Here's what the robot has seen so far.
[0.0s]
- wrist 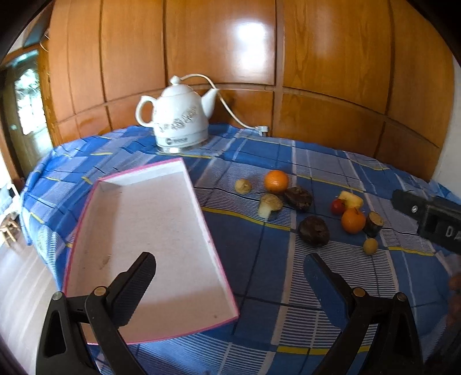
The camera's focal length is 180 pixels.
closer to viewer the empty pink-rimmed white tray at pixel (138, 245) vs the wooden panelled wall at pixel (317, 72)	empty pink-rimmed white tray
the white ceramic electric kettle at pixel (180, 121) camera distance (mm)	381
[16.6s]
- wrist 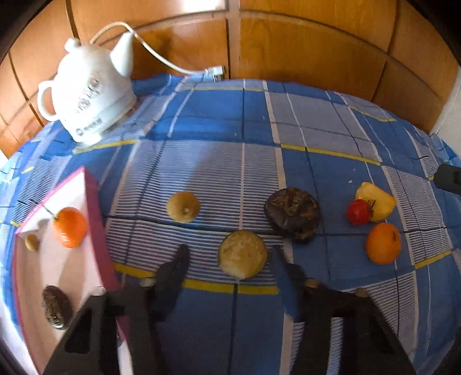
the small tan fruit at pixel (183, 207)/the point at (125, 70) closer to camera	small tan fruit at pixel (183, 207)
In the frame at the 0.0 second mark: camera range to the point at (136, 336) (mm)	118
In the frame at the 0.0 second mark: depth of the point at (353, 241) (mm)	213
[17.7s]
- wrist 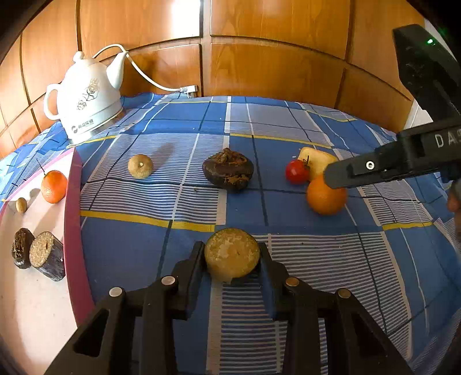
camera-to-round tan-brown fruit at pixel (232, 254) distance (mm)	99
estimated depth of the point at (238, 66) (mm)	348
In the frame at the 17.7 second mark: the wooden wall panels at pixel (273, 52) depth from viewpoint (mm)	311
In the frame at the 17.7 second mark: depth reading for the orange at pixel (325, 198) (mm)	135
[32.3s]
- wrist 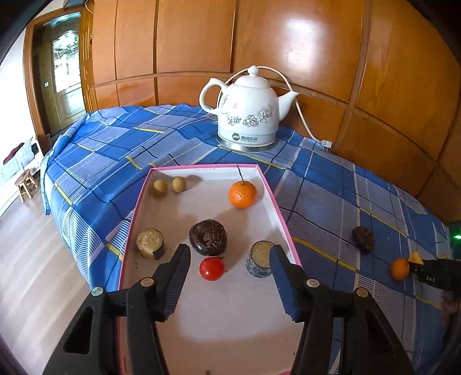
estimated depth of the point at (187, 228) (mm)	230
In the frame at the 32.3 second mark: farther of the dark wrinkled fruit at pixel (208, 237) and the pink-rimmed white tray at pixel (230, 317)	dark wrinkled fruit
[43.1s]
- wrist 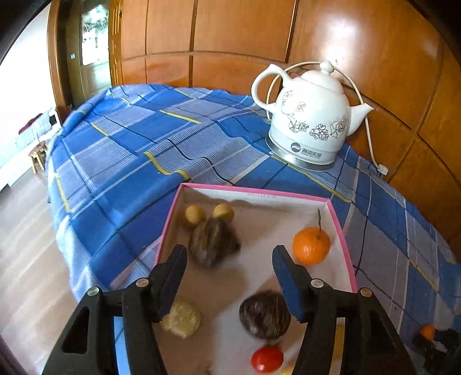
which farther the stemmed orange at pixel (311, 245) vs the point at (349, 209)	point at (349, 209)
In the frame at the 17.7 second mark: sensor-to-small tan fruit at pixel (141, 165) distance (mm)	157
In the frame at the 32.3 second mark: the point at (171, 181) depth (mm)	295
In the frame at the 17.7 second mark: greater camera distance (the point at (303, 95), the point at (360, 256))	point at (303, 95)
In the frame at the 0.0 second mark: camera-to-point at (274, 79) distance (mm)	429
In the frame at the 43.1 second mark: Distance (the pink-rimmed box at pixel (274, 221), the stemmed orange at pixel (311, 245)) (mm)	60
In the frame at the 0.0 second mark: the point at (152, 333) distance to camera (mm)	123
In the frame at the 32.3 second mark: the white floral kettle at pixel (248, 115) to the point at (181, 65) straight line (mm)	452
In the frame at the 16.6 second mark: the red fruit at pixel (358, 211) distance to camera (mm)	132
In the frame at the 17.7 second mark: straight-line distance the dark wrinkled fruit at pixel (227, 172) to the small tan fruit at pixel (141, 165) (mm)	87
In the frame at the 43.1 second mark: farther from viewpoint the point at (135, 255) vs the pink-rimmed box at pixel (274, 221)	pink-rimmed box at pixel (274, 221)
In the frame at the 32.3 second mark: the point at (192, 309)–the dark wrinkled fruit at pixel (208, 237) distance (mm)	82
